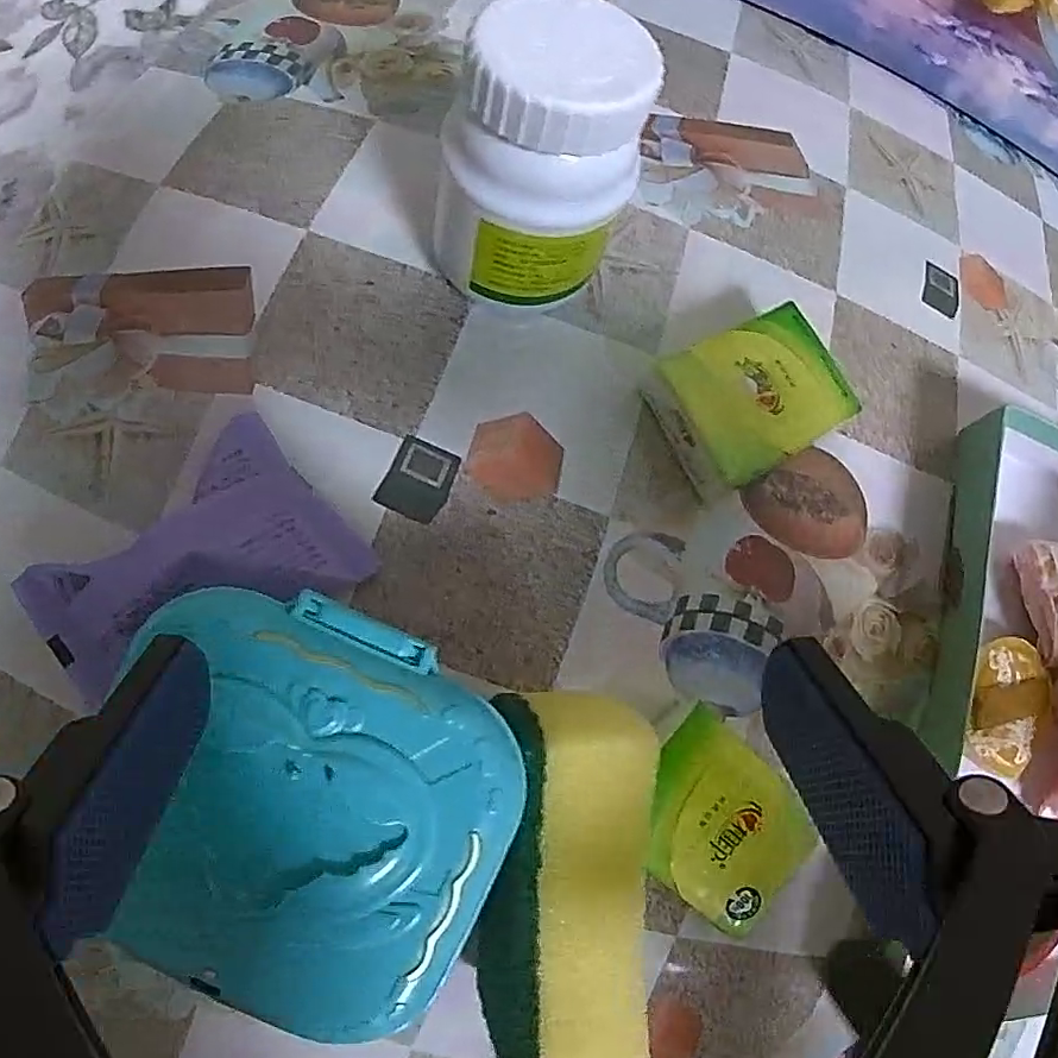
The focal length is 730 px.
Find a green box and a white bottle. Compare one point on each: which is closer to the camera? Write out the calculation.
Green box: at (757, 391), depth ≈ 22.3 cm
White bottle: at (559, 90), depth ≈ 15.6 cm
Depths: 15.6 < 22.3
Closer: white bottle
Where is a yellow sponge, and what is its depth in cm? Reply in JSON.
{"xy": [559, 927], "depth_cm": 12.8}
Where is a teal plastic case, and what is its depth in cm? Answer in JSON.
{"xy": [315, 874], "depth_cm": 11.1}
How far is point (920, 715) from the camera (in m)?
0.216
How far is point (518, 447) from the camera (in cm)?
23.5
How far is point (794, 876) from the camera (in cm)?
19.5
